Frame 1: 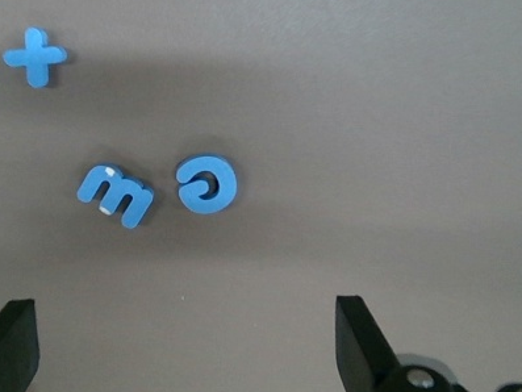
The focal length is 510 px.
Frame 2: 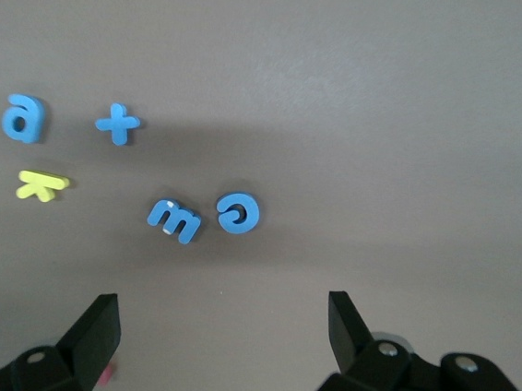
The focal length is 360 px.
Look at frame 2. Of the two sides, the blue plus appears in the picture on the left.
